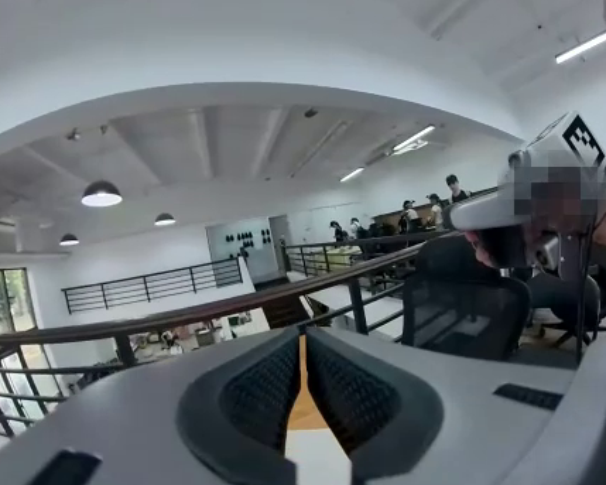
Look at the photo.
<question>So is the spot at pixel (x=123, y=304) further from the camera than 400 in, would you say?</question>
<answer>No</answer>
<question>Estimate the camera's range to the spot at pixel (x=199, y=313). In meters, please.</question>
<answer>0.92 m</answer>
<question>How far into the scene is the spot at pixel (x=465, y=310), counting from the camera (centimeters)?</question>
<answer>62 cm</answer>
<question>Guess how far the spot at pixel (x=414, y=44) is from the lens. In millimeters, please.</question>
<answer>1588 mm</answer>
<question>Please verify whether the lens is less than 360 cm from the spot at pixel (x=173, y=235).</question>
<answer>No</answer>
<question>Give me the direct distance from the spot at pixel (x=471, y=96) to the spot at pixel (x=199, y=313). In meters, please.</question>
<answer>3.61 m</answer>
